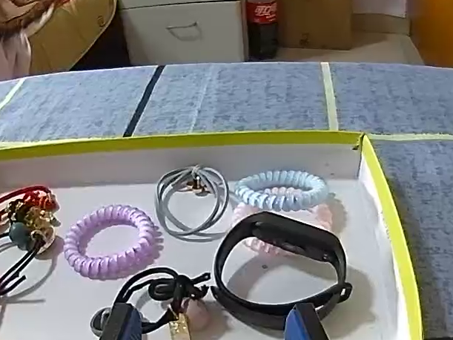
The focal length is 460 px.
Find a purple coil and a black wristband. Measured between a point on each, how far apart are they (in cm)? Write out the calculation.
Purple coil: at (116, 266), depth ≈ 23.9 cm
Black wristband: at (293, 235), depth ≈ 21.8 cm
Offset across the image ≈ 9.2 cm
Depth offset = 23.9 - 21.8 = 2.1 cm
Total distance = √(offset across the image² + depth offset²) = √(9.2² + 2.1²) = 9.4 cm
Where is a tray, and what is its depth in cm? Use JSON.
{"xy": [41, 326], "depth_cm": 22.0}
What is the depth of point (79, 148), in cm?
29.2
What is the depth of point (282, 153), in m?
0.278
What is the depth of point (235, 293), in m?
0.226
